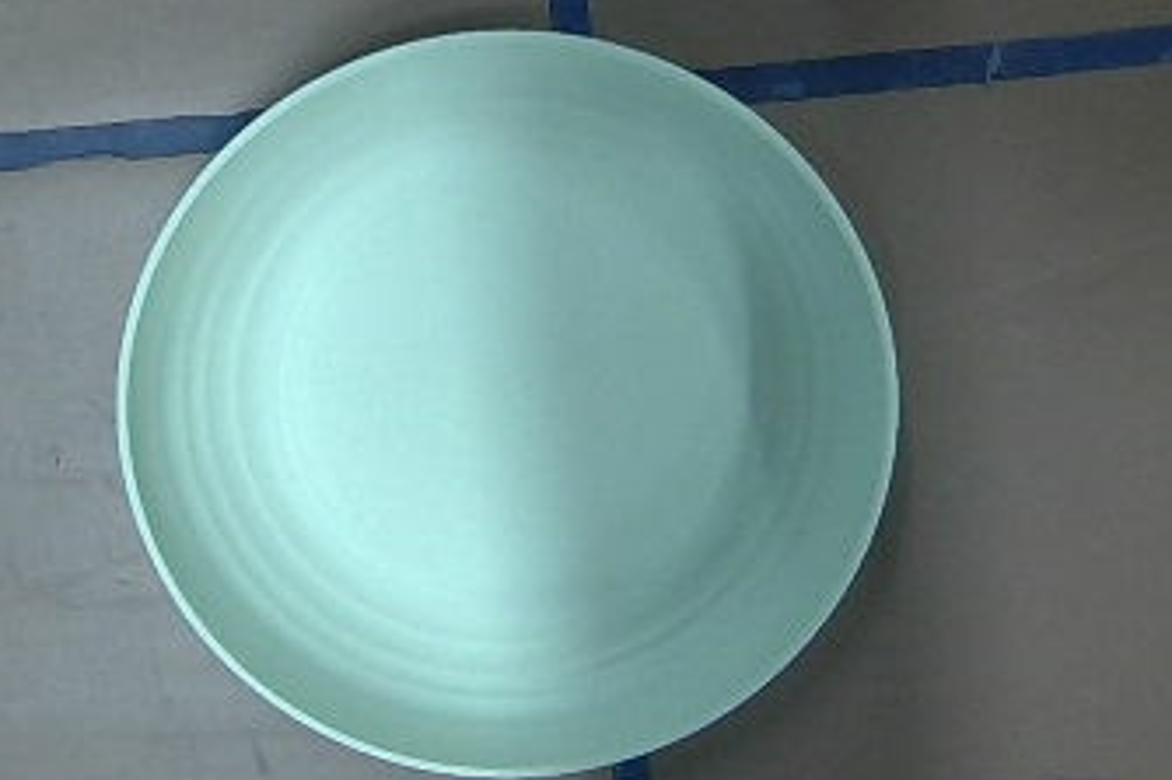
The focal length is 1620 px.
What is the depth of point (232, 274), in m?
0.427
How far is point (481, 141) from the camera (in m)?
0.424
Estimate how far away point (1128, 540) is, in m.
0.447
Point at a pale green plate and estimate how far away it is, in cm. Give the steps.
Location: (512, 369)
Opposite edges: (120, 403), (893, 403)
Span in the image = 893 - 120 = 773 px
Actual span: about 19.9 cm
Distance from the camera = focal length * actual span / span in the image = 1620 * 19.9 / 773 = 41.7 cm
